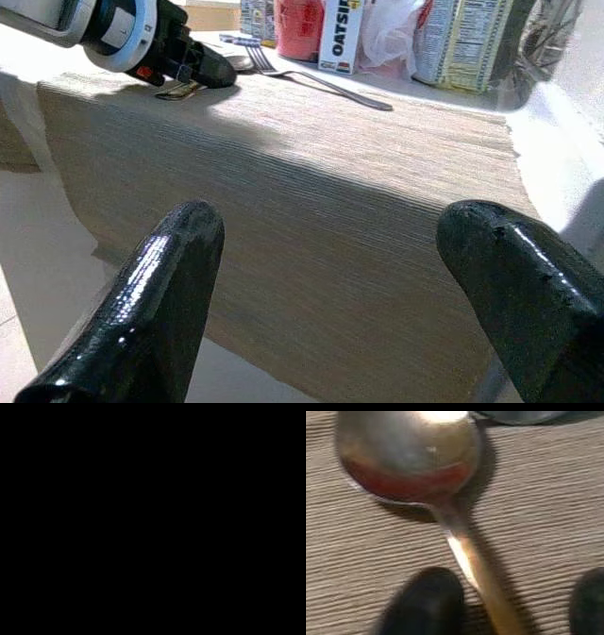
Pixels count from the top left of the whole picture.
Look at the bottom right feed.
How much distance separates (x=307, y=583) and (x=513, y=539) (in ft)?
0.171

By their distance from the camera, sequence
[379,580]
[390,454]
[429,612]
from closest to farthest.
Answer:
[429,612]
[379,580]
[390,454]

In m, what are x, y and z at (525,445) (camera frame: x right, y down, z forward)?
(0.021, -0.023, 0.137)

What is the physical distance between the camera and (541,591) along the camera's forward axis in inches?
4.06

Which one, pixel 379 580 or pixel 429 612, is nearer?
pixel 429 612

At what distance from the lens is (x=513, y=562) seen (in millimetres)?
110

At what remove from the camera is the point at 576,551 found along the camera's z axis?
4.28 inches

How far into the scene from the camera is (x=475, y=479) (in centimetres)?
13.1

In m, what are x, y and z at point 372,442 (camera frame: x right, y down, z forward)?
(-0.024, -0.023, 0.139)

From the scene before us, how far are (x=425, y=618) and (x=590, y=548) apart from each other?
0.046 metres

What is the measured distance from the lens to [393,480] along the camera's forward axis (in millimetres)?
130

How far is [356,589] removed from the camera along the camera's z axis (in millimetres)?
112

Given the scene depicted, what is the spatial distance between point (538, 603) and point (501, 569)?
0.013 meters

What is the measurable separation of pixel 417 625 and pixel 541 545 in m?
0.042

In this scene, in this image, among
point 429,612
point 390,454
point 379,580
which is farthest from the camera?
point 390,454

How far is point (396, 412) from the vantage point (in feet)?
0.476

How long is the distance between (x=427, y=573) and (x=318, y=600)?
1.11 inches

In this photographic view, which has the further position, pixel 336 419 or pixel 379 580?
pixel 336 419

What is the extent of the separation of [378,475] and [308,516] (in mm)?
22

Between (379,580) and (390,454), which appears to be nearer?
(379,580)

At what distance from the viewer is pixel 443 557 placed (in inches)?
4.48

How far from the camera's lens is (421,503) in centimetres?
12.5

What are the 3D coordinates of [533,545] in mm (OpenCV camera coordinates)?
(19, 6, 112)
